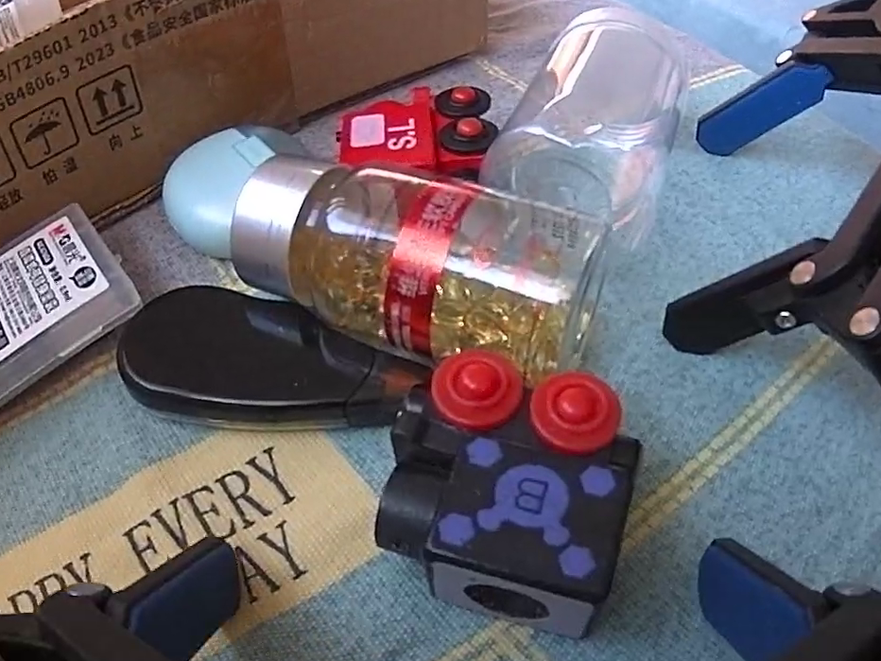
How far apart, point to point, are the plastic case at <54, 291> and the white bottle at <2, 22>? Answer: My estimate is 16.8 cm.
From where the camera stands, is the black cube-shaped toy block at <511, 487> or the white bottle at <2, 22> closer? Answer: That would be the black cube-shaped toy block.
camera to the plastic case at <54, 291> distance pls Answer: I'd say 17.7 cm.
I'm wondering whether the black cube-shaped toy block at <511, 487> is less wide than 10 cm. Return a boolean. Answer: True
